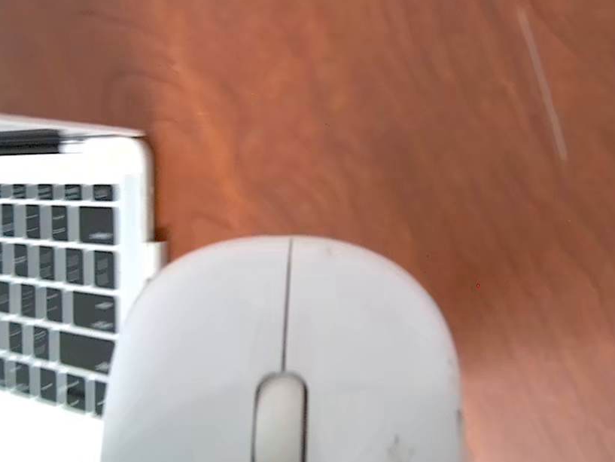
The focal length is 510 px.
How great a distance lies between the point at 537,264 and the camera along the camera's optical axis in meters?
0.164

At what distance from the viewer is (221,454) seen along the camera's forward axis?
8.0 cm

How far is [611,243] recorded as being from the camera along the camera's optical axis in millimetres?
155

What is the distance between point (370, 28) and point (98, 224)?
145 millimetres

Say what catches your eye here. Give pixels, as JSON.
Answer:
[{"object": "mouse", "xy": [339, 332]}]

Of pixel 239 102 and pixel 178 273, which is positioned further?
pixel 239 102

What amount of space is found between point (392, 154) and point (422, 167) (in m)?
0.012

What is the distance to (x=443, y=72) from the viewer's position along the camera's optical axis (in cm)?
17.2

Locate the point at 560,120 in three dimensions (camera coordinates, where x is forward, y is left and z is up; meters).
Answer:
(0.159, -0.078, 0.032)

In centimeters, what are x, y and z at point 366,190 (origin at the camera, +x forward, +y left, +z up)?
(18.6, -2.1, 1.4)

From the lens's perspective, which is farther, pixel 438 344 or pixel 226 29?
pixel 226 29

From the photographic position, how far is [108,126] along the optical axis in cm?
21.9

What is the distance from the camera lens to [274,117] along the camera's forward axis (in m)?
0.200

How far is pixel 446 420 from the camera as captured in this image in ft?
0.276

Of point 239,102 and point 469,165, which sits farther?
point 239,102

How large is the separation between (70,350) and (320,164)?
152 millimetres

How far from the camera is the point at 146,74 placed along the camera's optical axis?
0.225 metres

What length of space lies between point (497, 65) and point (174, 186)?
0.137m
